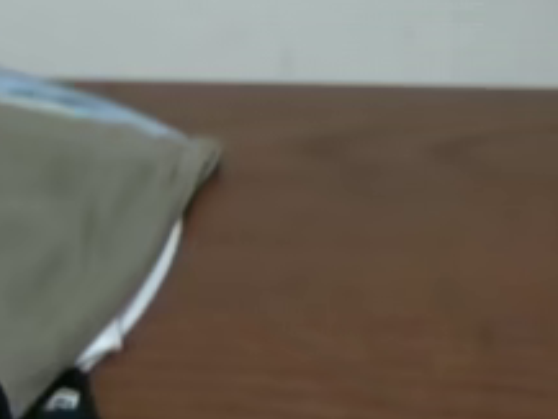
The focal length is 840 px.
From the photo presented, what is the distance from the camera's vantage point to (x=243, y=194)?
19.82 inches

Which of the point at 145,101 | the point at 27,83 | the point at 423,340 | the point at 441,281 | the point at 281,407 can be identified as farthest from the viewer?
the point at 145,101

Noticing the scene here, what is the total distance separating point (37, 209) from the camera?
1.407 feet

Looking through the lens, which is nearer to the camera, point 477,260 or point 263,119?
point 477,260

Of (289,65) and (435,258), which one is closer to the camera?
(435,258)

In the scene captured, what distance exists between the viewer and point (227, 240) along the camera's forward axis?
1.517 feet

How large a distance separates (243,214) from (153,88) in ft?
0.621

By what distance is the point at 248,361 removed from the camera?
384 millimetres

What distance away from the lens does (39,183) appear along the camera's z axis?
0.452 metres

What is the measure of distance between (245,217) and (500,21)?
25.5cm

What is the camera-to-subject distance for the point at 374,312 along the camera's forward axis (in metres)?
0.406

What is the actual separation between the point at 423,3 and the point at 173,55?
0.622ft

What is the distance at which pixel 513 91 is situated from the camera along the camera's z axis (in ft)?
2.005

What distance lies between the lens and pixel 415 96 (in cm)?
60.7

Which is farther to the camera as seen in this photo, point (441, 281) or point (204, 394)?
point (441, 281)

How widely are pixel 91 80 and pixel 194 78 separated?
77 millimetres

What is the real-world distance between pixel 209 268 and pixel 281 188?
0.281 ft

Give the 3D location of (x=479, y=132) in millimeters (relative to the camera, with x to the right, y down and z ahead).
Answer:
(137, -52, 556)

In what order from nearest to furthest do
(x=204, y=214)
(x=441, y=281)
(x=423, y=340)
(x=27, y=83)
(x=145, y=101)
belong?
(x=423, y=340), (x=441, y=281), (x=204, y=214), (x=27, y=83), (x=145, y=101)

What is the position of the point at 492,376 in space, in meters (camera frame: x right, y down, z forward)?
(0.094, 0.073, 0.364)

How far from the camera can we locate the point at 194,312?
413 millimetres

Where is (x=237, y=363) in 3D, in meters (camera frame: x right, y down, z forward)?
(-0.016, 0.067, 0.382)

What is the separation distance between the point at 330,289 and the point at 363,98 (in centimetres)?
22.5
